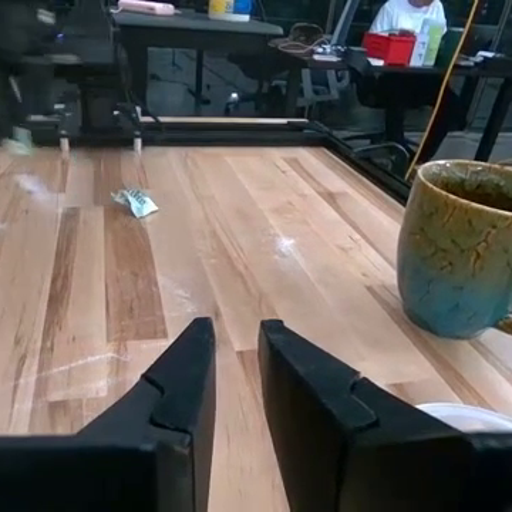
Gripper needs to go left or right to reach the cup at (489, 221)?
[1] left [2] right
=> 2
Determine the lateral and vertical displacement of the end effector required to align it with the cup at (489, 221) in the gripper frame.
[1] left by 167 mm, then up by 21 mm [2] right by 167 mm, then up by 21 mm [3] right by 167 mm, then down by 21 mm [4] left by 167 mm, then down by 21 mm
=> 3
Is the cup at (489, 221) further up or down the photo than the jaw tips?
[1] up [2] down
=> 1
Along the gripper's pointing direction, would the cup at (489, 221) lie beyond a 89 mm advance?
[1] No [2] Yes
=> 2
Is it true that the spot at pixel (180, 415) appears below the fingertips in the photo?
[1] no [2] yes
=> 2
